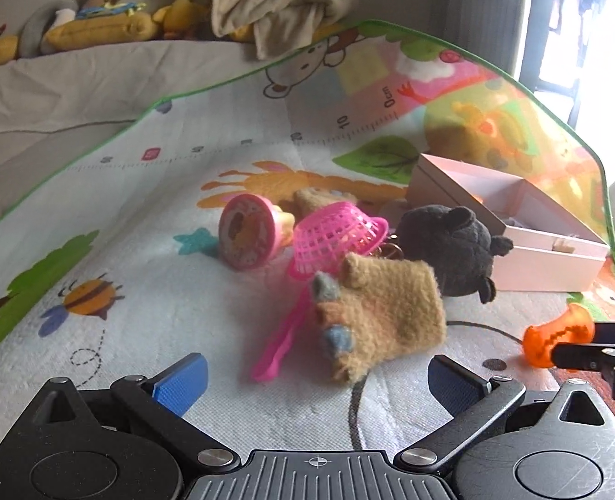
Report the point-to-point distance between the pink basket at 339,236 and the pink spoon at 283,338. ~2.9 inches
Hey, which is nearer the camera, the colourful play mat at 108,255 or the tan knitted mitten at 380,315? The tan knitted mitten
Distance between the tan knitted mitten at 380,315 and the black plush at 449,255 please ~2.8 inches
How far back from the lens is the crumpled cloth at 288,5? ~33.4 inches
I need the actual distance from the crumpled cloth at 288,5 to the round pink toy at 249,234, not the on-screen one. ~37.2 inches
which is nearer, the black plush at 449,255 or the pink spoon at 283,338 The pink spoon
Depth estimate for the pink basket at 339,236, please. ~8.6 inches
